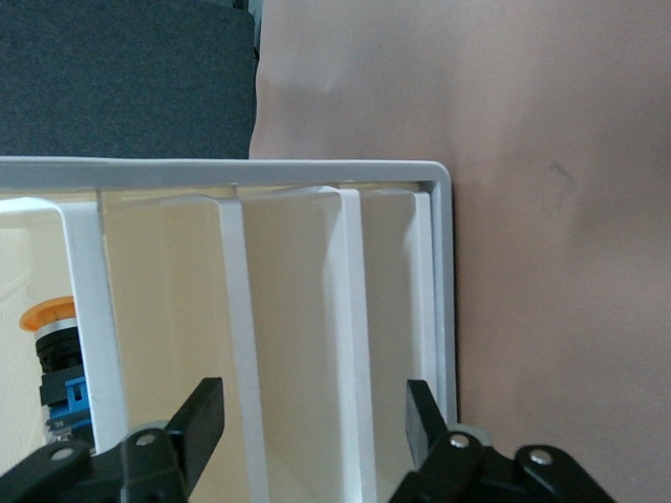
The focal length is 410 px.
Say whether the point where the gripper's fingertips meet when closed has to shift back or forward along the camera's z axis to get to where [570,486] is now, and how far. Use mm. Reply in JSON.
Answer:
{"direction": "back", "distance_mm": 72}

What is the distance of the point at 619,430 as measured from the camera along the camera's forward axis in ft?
0.663

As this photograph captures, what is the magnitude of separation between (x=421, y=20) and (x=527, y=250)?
0.189 meters

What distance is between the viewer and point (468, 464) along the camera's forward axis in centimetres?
10.1

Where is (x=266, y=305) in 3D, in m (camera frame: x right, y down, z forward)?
(-0.047, 0.032, 0.263)

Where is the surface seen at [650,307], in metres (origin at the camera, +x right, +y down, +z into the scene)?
(0.144, 0.024, 0.186)

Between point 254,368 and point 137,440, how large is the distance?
10.7 centimetres

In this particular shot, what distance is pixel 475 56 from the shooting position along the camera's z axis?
0.260 meters

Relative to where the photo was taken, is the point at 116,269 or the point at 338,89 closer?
the point at 116,269

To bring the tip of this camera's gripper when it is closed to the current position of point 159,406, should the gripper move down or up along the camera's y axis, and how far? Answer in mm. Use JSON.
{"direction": "down", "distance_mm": 28}

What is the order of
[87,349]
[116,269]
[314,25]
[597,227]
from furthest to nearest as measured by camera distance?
[314,25] → [116,269] → [597,227] → [87,349]

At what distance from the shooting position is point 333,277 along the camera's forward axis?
25.1cm

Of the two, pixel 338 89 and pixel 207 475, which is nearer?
pixel 207 475

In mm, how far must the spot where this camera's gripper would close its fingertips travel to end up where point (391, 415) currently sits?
140

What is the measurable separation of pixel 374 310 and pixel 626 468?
0.514 ft

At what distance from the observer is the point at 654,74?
0.178m

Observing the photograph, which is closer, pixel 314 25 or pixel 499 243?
pixel 499 243

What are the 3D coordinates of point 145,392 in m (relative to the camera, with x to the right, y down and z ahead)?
(-0.113, 0.080, 0.235)

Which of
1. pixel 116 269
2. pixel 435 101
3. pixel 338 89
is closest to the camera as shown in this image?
pixel 116 269

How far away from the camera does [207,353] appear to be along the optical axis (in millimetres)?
238

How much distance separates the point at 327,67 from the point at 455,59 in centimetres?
18.6

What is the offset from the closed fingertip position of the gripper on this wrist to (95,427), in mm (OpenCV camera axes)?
(-100, 15, 18)

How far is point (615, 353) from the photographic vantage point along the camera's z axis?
200 mm

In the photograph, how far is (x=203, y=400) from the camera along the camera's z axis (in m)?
0.136

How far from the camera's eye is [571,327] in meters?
0.219

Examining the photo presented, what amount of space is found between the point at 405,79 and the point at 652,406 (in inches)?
10.45

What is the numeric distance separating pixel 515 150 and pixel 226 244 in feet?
0.574
